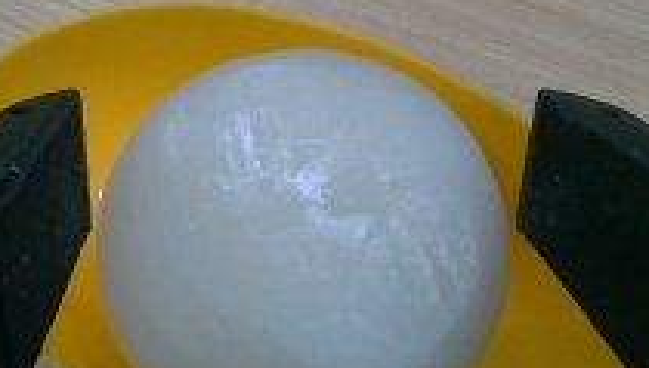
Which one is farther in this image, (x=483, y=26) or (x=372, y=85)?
(x=483, y=26)

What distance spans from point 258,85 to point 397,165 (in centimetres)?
2.4

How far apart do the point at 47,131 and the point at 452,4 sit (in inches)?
5.59

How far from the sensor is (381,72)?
0.11 meters

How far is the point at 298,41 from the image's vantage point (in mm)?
130

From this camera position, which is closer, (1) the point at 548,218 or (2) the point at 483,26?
(1) the point at 548,218

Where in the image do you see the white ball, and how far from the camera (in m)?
[304, 252], 0.096 m

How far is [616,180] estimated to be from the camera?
8.3 cm

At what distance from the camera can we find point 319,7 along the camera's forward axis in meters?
0.19

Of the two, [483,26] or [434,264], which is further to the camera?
[483,26]

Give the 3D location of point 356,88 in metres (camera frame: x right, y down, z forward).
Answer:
(0.005, -0.016, 0.110)

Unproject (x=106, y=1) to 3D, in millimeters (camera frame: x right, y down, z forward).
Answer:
(-66, -55, 194)

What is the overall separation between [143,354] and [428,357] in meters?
0.04

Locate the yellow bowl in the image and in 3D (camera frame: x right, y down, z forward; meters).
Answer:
[106,72], at (-0.043, -0.022, 0.129)

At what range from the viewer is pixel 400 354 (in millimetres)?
96

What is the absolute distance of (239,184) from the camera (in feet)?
0.33

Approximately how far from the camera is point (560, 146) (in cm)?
9.3

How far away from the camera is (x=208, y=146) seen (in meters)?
0.10
